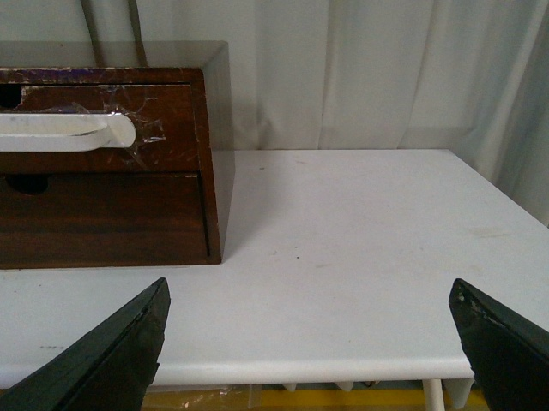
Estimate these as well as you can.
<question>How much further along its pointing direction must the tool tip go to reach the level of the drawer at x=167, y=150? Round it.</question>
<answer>9 in</answer>
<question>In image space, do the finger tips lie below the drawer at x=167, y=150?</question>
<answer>yes</answer>
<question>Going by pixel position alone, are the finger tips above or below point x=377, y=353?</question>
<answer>above</answer>
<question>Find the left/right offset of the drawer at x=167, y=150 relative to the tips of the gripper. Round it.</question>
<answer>left 4 in</answer>
